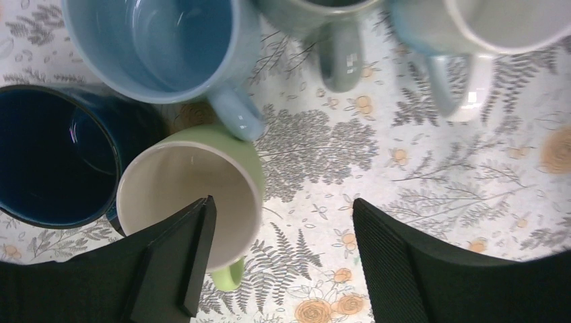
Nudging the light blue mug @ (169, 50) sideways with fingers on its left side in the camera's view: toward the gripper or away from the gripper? toward the gripper
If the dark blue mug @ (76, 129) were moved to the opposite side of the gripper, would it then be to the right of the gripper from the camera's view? yes
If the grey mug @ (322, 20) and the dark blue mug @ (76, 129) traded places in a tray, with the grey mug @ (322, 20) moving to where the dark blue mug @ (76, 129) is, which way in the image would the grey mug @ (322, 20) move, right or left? left
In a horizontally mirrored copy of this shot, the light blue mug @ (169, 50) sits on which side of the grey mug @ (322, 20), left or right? right
